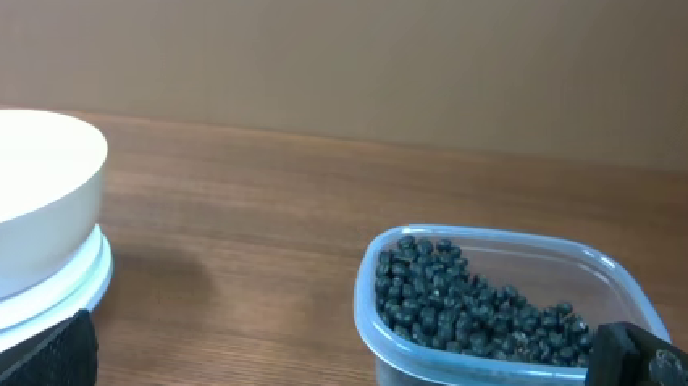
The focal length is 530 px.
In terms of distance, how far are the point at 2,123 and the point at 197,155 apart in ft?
0.688

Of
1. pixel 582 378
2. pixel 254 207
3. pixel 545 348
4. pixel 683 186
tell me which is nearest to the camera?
pixel 582 378

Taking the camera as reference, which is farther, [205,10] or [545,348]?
[205,10]

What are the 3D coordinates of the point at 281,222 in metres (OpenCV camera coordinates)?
(-0.055, 0.025, 0.469)

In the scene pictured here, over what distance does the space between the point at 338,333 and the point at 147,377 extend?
0.120 meters

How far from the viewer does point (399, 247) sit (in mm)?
325

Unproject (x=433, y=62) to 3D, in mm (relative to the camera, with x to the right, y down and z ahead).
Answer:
(102, -148, 583)

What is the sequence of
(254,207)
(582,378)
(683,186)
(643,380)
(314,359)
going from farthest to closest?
(683,186) > (254,207) > (314,359) > (582,378) > (643,380)

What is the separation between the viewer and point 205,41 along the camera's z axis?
1.954 ft

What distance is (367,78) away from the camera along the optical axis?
599 mm

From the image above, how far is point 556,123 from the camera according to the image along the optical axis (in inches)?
23.80

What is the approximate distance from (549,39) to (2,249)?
529 mm

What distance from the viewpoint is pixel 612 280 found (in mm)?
312

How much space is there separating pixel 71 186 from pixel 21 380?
247mm

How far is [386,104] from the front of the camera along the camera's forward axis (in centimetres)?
61.3

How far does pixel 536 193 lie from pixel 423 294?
31.1 centimetres

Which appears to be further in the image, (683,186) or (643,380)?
(683,186)

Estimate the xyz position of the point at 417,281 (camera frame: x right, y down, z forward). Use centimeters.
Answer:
(4.1, 4.9, 29.8)

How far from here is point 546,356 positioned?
302 mm

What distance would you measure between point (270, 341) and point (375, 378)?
72 mm

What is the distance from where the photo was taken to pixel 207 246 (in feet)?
1.415

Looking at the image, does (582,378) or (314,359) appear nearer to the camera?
(582,378)

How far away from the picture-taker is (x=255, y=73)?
2.001 ft
